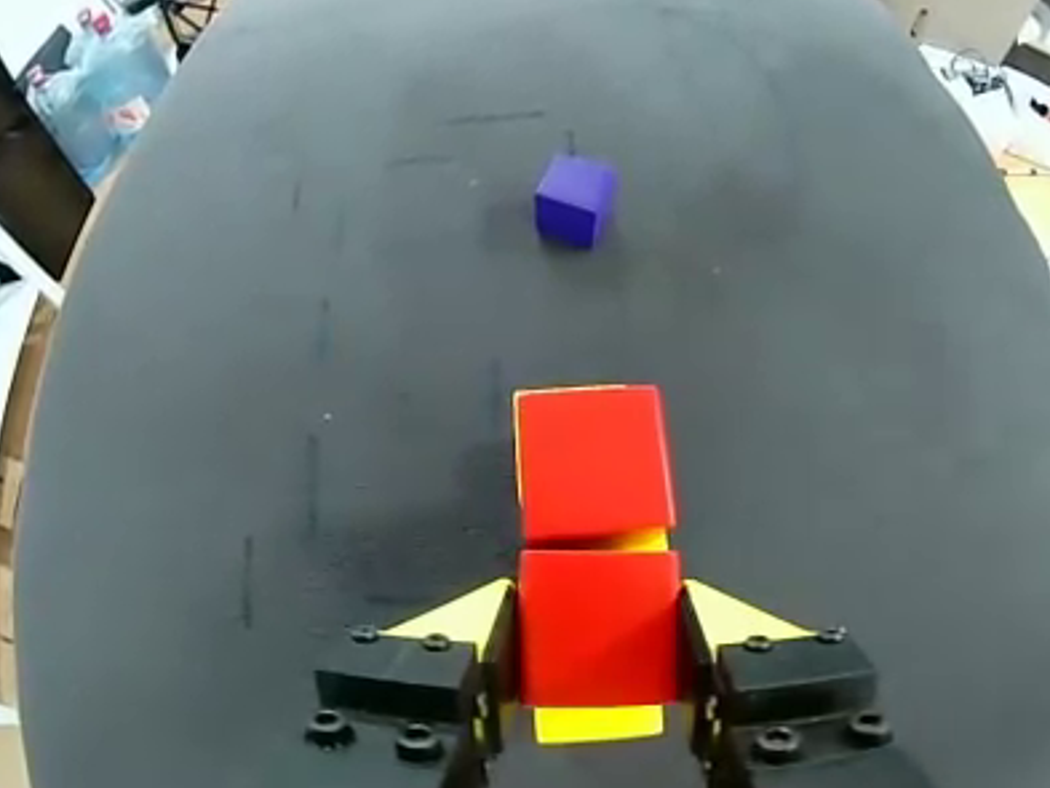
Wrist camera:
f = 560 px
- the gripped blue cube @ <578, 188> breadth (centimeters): 3.5
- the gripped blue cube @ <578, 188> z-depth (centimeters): 25.7
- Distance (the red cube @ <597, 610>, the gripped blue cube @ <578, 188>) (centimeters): 20.4
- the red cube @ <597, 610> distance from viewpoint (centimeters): 10.4
